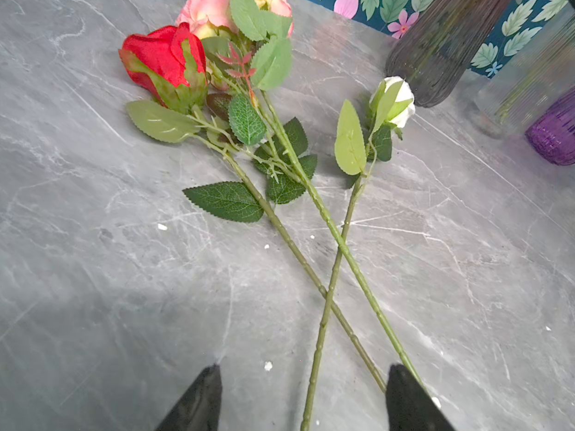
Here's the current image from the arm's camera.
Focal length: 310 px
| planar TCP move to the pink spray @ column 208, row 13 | 7.8 centimetres left, 10.7 centimetres up. |
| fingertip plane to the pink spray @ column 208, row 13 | 23.4 centimetres. |
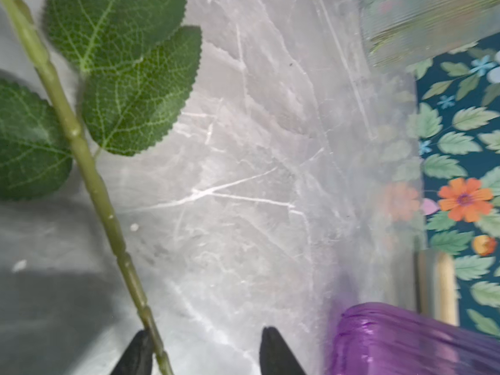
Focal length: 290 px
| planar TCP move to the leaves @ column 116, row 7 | 3.0 centimetres left, 9.3 centimetres up. |
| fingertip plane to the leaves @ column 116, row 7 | 5.1 centimetres. |
